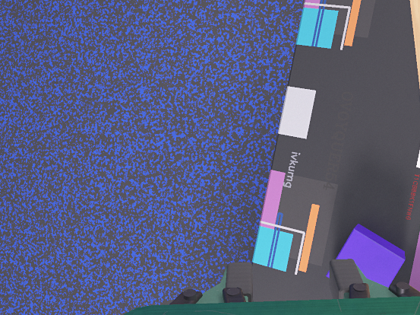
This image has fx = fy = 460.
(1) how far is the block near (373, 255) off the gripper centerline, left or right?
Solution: 100 millimeters right
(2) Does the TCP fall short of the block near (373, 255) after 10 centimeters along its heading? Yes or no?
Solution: yes
